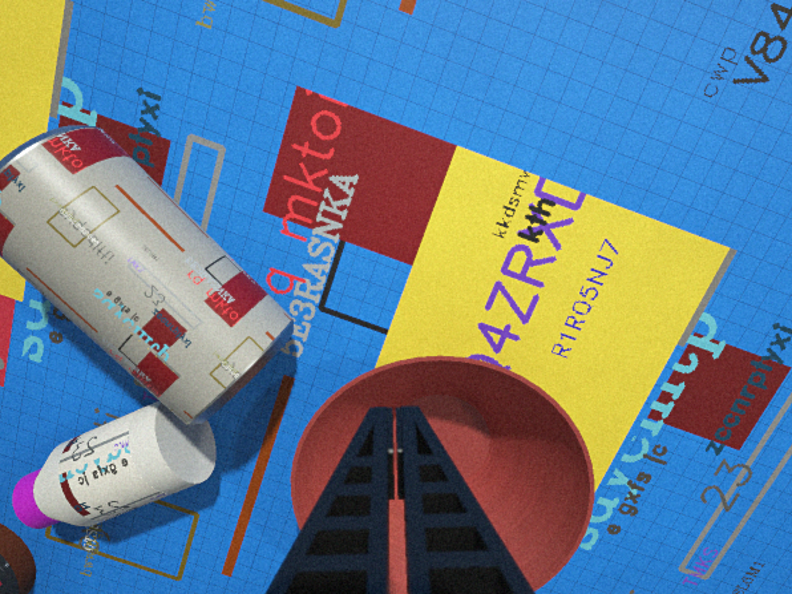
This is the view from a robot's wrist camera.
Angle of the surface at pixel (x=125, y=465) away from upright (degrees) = 74
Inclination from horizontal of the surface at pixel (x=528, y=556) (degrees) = 55
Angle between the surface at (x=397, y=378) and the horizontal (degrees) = 52
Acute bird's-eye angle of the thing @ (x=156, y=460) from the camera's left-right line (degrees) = 25
